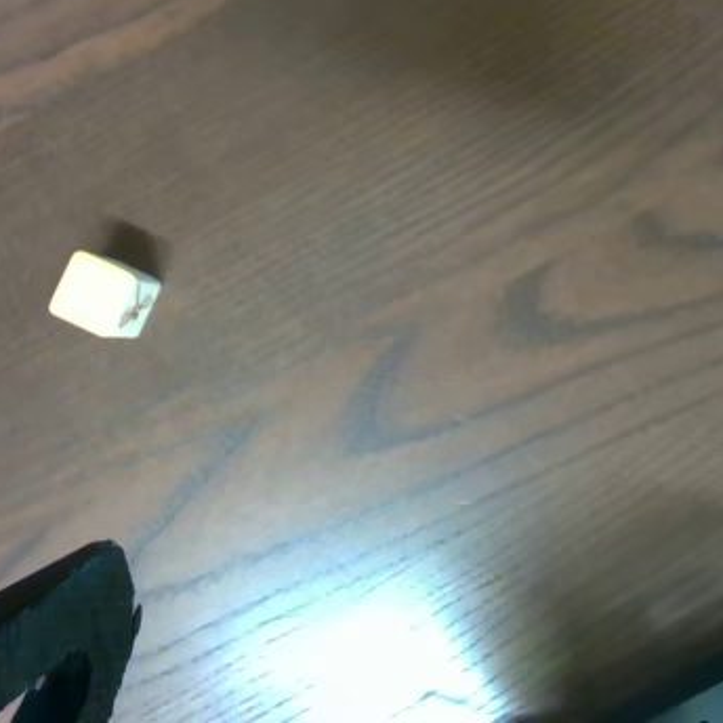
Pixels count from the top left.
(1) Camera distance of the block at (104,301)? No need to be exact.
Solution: about 297 mm
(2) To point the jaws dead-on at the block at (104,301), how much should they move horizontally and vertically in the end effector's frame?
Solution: left by 154 mm, then down by 36 mm
